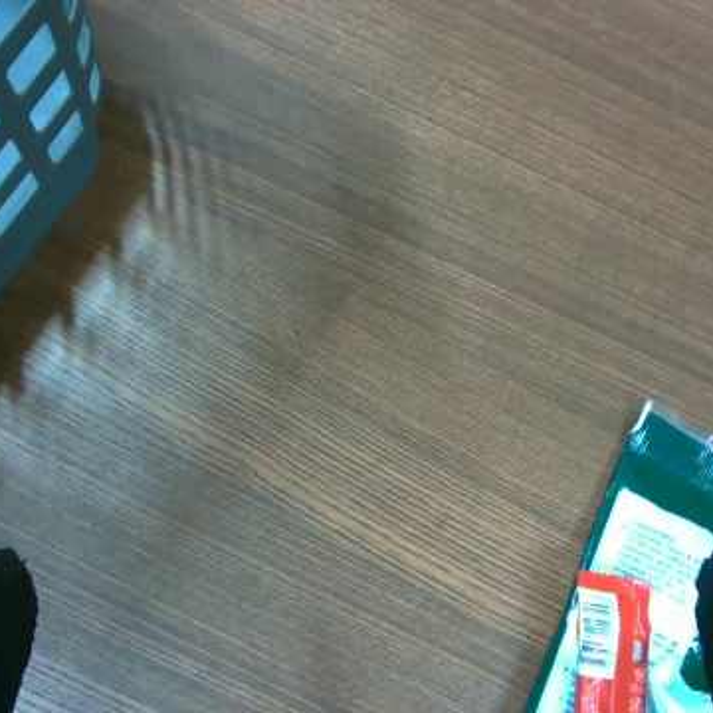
the red packet lateral side relative to the gripper: right
hand lateral shift for the green package: right: 0.152m
hand-cam up/down offset from the gripper axis to the red packet: down: 0.151m
remaining stroke from the gripper tips to the green package: 0.166m
